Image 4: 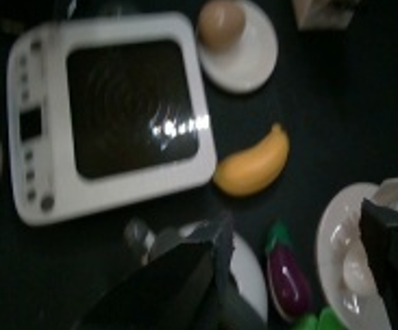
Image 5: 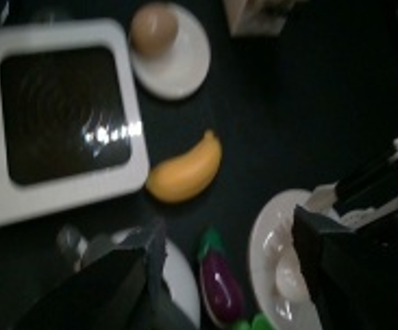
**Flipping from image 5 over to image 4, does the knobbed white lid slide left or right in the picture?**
Right.

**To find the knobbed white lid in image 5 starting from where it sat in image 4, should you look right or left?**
Left.

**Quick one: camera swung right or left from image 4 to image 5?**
Right.

